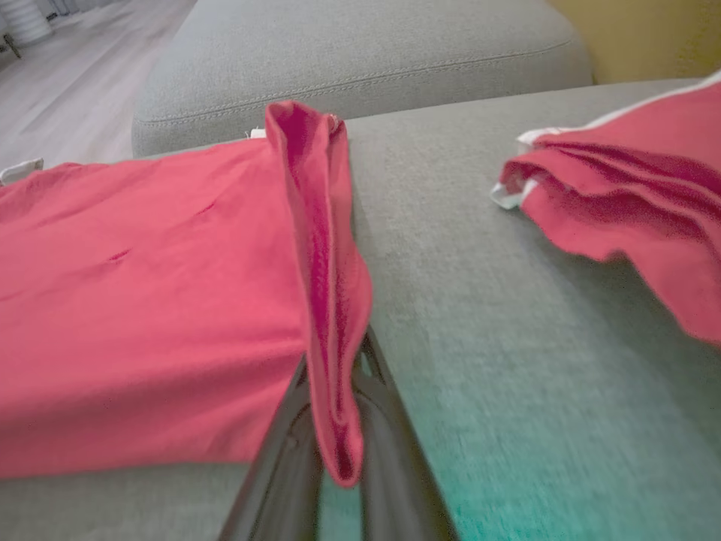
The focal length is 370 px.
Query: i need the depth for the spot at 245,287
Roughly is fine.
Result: Roughly 14 cm
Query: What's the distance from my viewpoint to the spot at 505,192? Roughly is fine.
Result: Roughly 16 cm
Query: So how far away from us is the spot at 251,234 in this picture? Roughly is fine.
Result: Roughly 16 cm
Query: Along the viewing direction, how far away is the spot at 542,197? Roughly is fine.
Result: Roughly 14 cm
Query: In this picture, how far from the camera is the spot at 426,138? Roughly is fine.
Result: Roughly 23 cm
